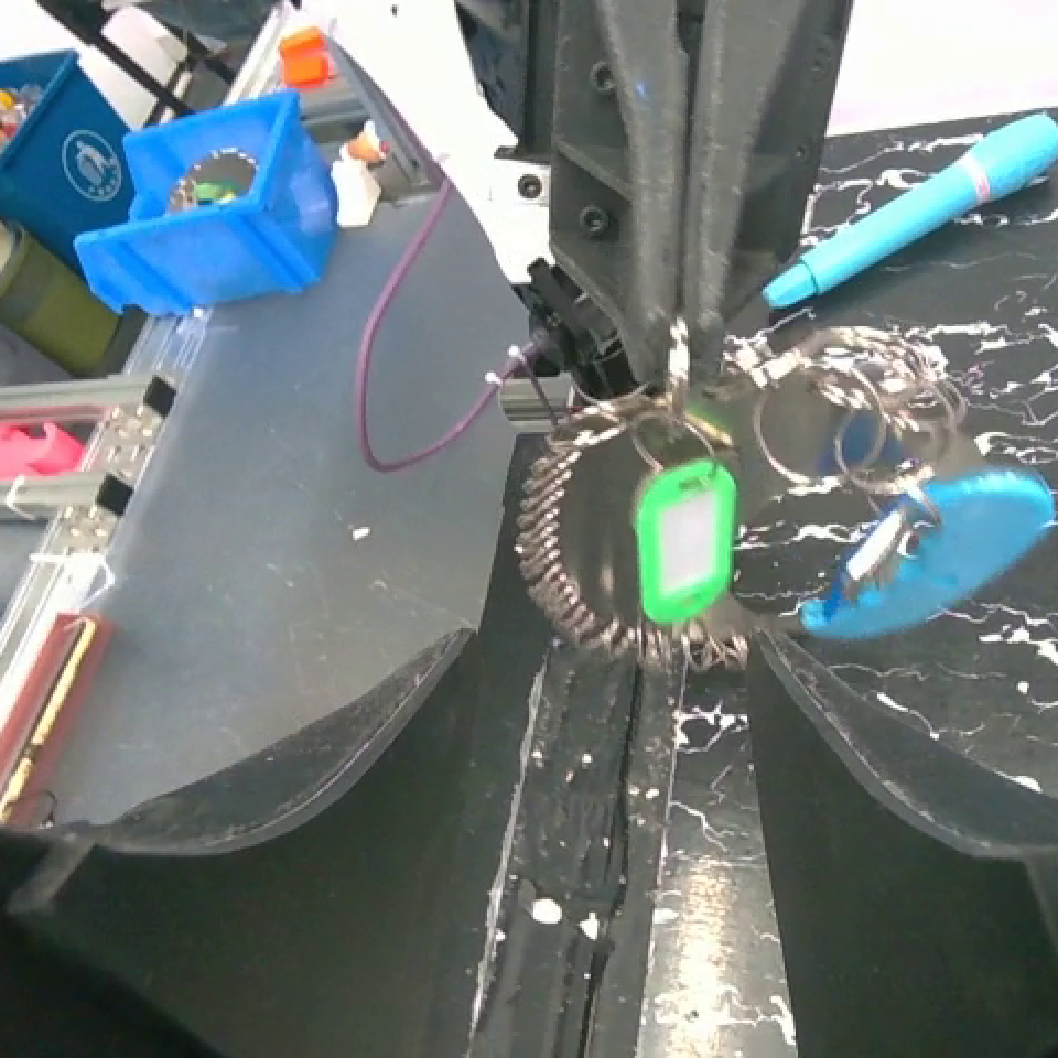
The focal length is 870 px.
the blue bin seen at column 166, row 263 breadth: 240 millimetres
sensor-to-blue bin seen at column 166, row 263 distance: 823 millimetres
